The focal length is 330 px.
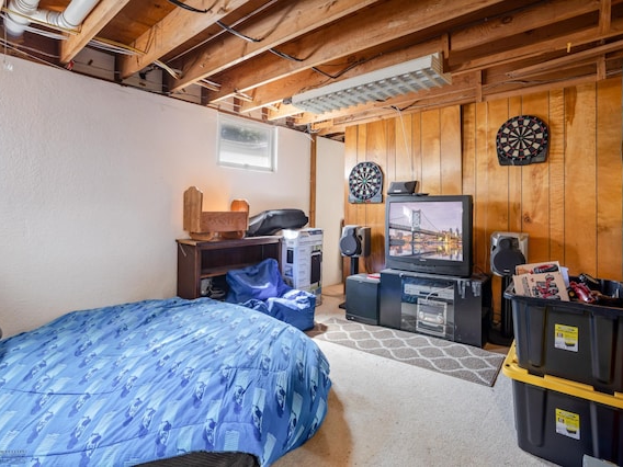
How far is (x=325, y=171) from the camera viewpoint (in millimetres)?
5312

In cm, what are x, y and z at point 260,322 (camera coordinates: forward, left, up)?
(242, 37, -65)

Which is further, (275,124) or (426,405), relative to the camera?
(275,124)

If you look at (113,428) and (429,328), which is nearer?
(113,428)

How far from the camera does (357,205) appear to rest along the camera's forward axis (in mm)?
4490

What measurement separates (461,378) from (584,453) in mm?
902

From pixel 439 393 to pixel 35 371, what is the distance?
7.98 ft

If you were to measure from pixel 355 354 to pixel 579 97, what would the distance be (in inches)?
123

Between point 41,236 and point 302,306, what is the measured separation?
2.25m

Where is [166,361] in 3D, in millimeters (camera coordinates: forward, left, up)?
(1860, 817, -719)

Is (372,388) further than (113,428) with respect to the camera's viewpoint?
Yes

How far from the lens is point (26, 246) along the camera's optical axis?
98.6 inches

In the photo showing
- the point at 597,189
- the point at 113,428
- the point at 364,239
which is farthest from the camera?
the point at 364,239

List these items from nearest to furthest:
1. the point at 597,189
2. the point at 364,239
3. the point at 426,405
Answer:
the point at 426,405 < the point at 597,189 < the point at 364,239

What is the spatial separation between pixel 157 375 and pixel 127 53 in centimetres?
249

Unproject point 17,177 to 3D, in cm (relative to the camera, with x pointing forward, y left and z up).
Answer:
(246, 219, 42)

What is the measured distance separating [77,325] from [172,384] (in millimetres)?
1330

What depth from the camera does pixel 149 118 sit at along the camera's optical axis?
126 inches

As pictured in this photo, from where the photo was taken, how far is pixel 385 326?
3.51 m

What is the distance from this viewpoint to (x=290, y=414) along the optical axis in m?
1.68

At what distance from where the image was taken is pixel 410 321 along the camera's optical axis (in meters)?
3.37

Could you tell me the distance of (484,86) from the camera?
3.12 meters

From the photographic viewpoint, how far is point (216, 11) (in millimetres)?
1924
